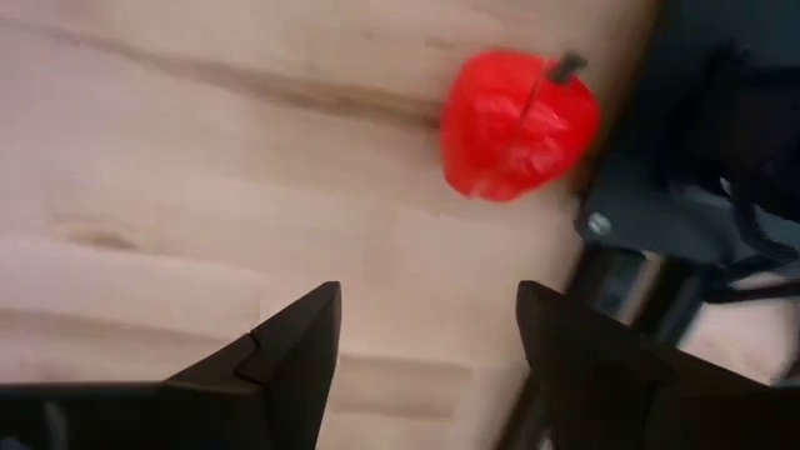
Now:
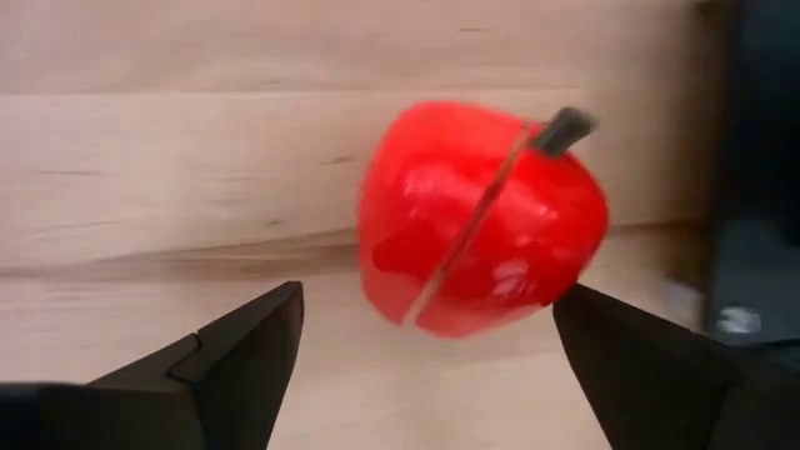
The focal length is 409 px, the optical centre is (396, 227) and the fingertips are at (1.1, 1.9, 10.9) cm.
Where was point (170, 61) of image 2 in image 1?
out of view
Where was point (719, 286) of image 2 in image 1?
[592, 197]
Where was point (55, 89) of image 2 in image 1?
out of view
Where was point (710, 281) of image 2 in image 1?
[589, 193]
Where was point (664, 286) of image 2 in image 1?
[563, 193]
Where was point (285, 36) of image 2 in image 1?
out of view
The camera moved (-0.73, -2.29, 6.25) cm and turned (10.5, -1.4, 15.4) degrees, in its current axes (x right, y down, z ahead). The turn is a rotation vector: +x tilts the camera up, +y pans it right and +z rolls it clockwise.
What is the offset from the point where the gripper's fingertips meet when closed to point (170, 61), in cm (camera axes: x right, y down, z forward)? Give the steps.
Match in image 1: out of view, so can't triangulate
Depth ≈ 11.1 cm
Right of the camera = (x - centre x) * depth / focal length = (170 - 396) * 11.1 / 409 = -6.1 cm
Down from the camera = (y - centre y) * depth / focal length = (61 - 227) * 11.1 / 409 = -4.5 cm
From the fingertips = (right, down, depth) - fingertips = (-6.1, -4.5, 11.1) - (1.1, 1.9, 10.9) = (-7.2, -6.4, 0.2) cm
Would closing now pinch that exact spot? no
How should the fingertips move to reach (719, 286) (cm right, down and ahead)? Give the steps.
Match in image 1: (592, 197)
Lens distortion: small
Corrected for the turn = (592, 197) rotated by (-10.5, 1.4, -15.4) degrees = (598, 219)
Disparity in x = 598 - 719 = -121 px
Pixels from centre = 598 - 396 = 202 px
Depth = (focal length * move right - pixels from centre * move ahead) / disparity = (409 * (-0.73) - 202 * 6.25) / (-121) = (-298.57 - 1262.5) / (-121) = -1561.07 / (-121) = 12.9 cm
Right of the camera = (x - centre x) * depth / focal length = (719 - 396) * 12.9 / 409 = 10.2 cm
Down from the camera = (y - centre y) * depth / focal length = (286 - 227) * 12.9 / 409 = 1.9 cm
From the fingertips = (right, down, depth) - fingertips = (10.2, 1.9, 12.9) - (1.1, 1.9, 10.9) = (9.1, 0.0, 2.0) cm
Would closing now pinch that exact spot? no
